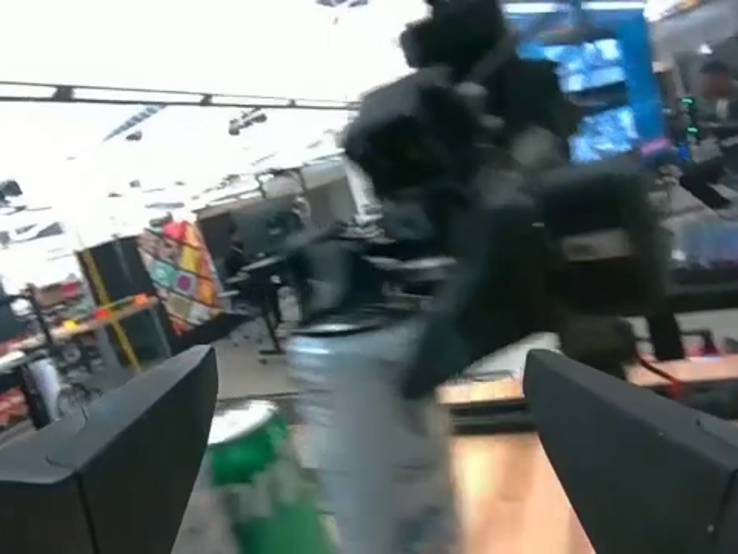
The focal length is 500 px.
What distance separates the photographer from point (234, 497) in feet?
0.92

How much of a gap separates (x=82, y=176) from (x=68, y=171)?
0.12 meters

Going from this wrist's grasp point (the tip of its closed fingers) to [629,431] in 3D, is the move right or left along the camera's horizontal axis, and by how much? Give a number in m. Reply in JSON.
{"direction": "right", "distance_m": 0.039}

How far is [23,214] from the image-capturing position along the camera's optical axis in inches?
169.32

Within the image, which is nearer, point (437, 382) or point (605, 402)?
point (605, 402)

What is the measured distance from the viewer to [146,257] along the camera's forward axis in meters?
4.91

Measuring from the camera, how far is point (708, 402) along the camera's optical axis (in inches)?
25.02

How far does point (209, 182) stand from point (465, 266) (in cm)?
517.5

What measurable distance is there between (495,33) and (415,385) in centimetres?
18.9

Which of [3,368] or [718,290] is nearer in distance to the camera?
[718,290]

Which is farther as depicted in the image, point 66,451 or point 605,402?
point 605,402

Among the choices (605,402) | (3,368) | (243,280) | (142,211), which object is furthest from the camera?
(142,211)

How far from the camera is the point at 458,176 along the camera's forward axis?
9.15 inches

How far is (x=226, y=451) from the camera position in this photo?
283 mm

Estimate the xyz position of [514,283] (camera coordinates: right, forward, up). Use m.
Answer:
(0.056, 0.200, -0.003)

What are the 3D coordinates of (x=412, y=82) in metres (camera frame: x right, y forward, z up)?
(0.019, 0.220, 0.085)

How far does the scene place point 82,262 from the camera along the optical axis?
4484 mm

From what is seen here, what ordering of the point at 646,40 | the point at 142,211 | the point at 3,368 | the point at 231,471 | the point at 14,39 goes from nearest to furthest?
the point at 231,471 < the point at 646,40 < the point at 3,368 < the point at 14,39 < the point at 142,211

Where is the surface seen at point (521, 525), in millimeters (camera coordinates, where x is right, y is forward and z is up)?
(162, 541, -265)

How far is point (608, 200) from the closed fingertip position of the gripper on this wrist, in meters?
0.12

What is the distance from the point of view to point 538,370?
10.5cm

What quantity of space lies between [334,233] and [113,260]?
5.01 metres

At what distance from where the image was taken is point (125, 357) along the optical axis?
4236 mm

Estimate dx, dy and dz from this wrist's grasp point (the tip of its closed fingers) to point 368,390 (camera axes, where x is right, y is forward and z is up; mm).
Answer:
(-1, 65, -19)

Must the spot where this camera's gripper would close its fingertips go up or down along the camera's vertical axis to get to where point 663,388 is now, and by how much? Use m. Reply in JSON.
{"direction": "down", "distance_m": 0.128}

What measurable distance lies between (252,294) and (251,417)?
13.913 feet

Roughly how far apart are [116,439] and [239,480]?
0.24 meters
